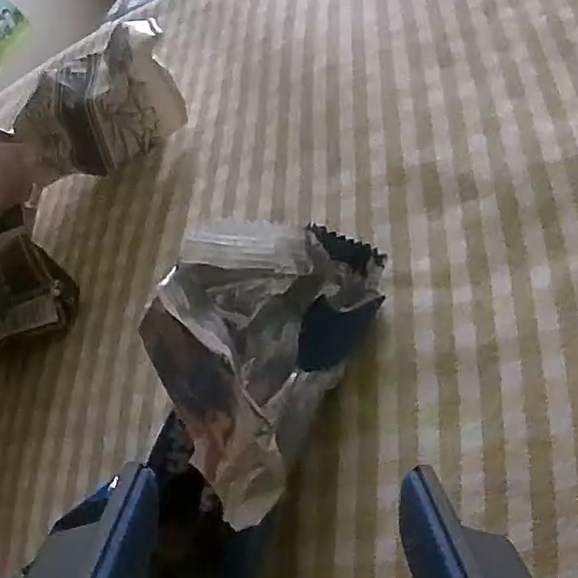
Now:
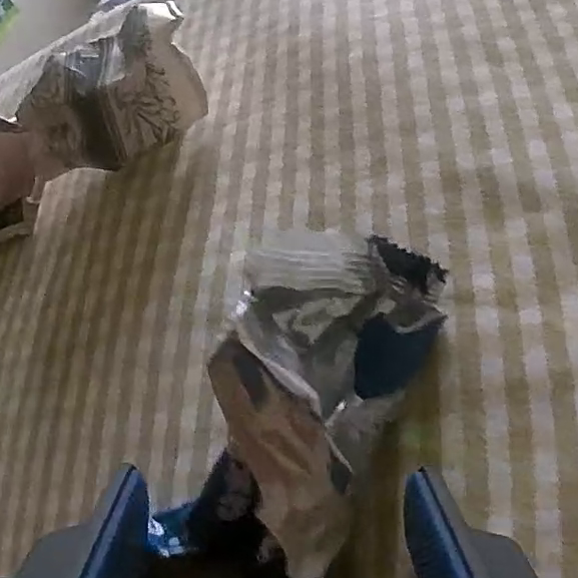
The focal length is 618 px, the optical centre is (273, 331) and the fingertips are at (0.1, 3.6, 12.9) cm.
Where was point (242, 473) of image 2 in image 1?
[183, 431]
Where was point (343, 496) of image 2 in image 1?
[275, 454]
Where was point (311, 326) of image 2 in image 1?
[250, 304]
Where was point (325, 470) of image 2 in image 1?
[249, 426]
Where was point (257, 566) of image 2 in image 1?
[202, 515]
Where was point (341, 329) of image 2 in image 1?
[281, 308]
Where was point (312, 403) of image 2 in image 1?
[229, 363]
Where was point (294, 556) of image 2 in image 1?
[229, 504]
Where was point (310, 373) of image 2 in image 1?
[248, 343]
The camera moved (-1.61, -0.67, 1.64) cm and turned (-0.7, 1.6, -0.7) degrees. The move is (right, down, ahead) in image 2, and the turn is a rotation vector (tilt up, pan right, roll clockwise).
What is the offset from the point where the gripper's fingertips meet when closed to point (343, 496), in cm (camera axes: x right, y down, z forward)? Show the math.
Same point in image 1: (275, 454)
Lens distortion: small
Without the rotation = (275, 454) rotated by (0.7, -1.6, 0.7) degrees = (256, 446)
Shift in x = 256 - 343 = -87 px
Pixels from centre = 256 - 273 = -17 px
Depth = (focal length × move right - pixels from centre × move ahead) / shift = (618 × (-1.61) - (-17) × 1.64) / (-87) = (-994.98 - (-27.88)) / (-87) = -967.1 / (-87) = 11.1 cm
Right of the camera = (x - centre x) × depth / focal length = (343 - 273) × 11.1 / 618 = 1.3 cm
Down from the camera = (y - centre y) × depth / focal length = (496 - 331) × 11.1 / 618 = 3.0 cm
Offset = (right, down, depth) - fingertips = (1.3, 3.0, 11.1) - (0.1, 3.6, 12.9) = (1.2, -0.6, -1.8) cm
Would the fingertips close on that exact spot? maybe
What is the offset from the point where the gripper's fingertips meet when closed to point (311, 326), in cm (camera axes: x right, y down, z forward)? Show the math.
Same point in image 1: (250, 304)
Lens distortion: small
Without the rotation = (250, 304) rotated by (0.7, -1.6, 0.7) degrees = (233, 296)
Shift in x = 233 - 311 = -78 px
Pixels from centre = 233 - 273 = -40 px
Depth = (focal length × move right - pixels from centre × move ahead) / shift = (618 × (-1.61) - (-40) × 1.64) / (-78) = (-994.98 - (-65.6)) / (-78) = -929.38 / (-78) = 11.9 cm
Right of the camera = (x - centre x) × depth / focal length = (311 - 273) × 11.9 / 618 = 0.7 cm
Down from the camera = (y - centre y) × depth / focal length = (326 - 331) × 11.9 / 618 = -0.1 cm
Offset = (right, down, depth) - fingertips = (0.7, -0.1, 11.9) - (0.1, 3.6, 12.9) = (0.6, -3.7, -1.0) cm
Would the fingertips close on that exact spot? no
